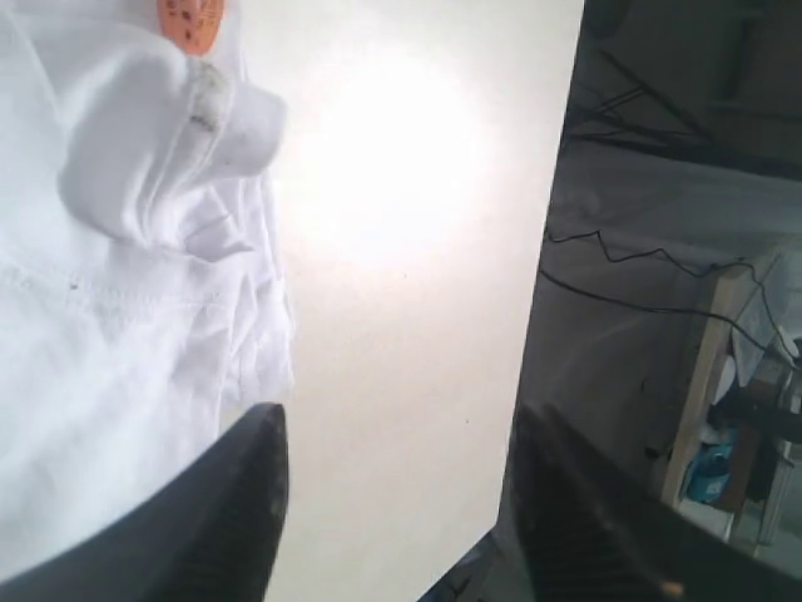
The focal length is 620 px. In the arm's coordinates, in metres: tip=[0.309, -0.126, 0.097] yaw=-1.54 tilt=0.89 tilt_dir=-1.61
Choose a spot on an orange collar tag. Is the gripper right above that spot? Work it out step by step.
Orange collar tag: pixel (189, 19)
Going straight down, the gripper lands at: (103, 283)
Offset right in the picture ≈ 0.037 m
Offset up in the picture ≈ 0.072 m
Picture right, in the arm's axes = (cos(yaw), sin(yaw)) = (cos(-1.54), sin(-1.54)) = (0.031, -1.000)
Picture up, in the arm's axes = (-sin(yaw), cos(yaw)) = (1.000, 0.031)
Move = offset right · picture right + offset up · picture up = 0.037 · (0.031, -1.000) + 0.072 · (1.000, 0.031) = (0.073, -0.035) m
New position = tip + move = (0.309, -0.126) + (0.073, -0.035) = (0.382, -0.161) m
Distance to move = √(0.073² + (-0.035)²) = 0.081 m
Lined up (within 0.02 m)? 0.081 ≥ 0.02, so no
